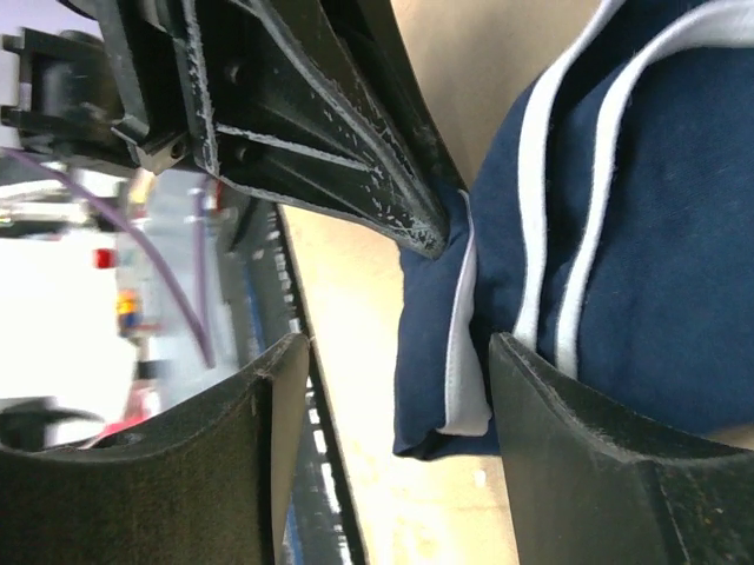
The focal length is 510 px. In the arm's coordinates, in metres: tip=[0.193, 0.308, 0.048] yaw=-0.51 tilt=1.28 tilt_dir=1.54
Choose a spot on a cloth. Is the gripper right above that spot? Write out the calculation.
Cloth: at (719, 236)
Going straight down, the gripper lands at: (416, 343)
Gap right in the picture ~ 0.073 m
Gap up in the picture ~ 0.023 m
Picture right, in the arm's axes = (cos(yaw), sin(yaw)) = (cos(-0.51), sin(-0.51)) = (0.873, -0.488)
Picture up, in the arm's axes = (-sin(yaw), cos(yaw)) = (0.488, 0.873)
Move = gap right * picture right + gap up * picture up = 0.073 * (0.873, -0.488) + 0.023 * (0.488, 0.873) = (0.075, -0.016) m
Target = tip + move = (0.193, 0.308) + (0.075, -0.016) = (0.268, 0.292) m
Length of the move = sqrt(0.075**2 + (-0.016)**2) = 0.077 m
Lined up (within 0.02 m)? 0.077 >= 0.02, so no
